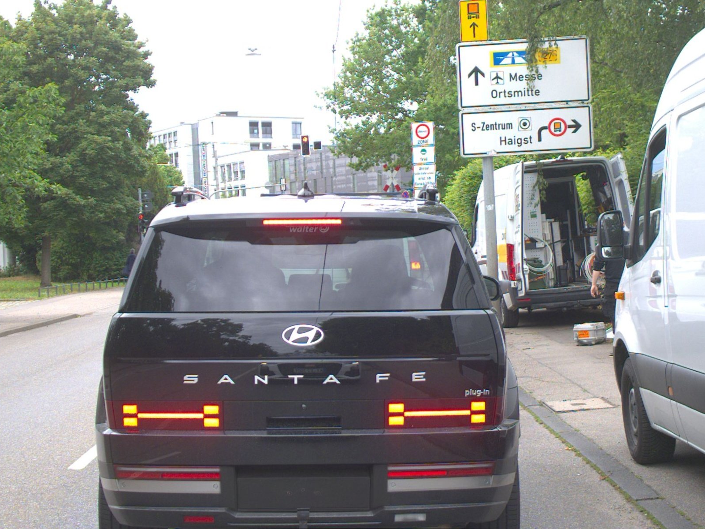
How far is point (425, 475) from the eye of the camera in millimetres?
5993

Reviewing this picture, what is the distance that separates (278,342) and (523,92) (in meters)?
17.3

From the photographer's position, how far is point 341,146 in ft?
207

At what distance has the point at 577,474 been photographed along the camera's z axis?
32.4 ft

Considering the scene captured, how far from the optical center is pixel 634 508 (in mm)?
8470

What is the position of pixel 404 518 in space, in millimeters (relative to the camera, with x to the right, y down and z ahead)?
(206, 1002, 5999)

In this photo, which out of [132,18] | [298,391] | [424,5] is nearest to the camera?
[298,391]

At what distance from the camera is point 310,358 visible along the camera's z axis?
5970 mm

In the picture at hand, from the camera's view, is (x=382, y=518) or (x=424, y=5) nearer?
(x=382, y=518)

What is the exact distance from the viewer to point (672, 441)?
9.36m

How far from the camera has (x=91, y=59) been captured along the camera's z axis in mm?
58414

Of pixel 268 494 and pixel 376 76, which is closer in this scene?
pixel 268 494

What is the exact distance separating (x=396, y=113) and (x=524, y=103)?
3966 centimetres

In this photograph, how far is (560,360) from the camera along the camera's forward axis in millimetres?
18079

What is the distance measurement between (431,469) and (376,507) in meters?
0.28

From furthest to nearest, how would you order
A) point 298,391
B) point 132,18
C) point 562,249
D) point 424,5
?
point 424,5
point 132,18
point 562,249
point 298,391

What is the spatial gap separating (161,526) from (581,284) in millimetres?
19197

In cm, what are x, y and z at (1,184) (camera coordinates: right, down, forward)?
(-832, -188, 3577)

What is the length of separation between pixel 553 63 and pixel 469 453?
17322 mm

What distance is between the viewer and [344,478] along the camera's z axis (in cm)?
598

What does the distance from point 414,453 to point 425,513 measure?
24 centimetres

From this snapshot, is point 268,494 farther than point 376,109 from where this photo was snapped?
No

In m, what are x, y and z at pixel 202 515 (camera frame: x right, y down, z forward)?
(-0.60, 0.99, 6.00)
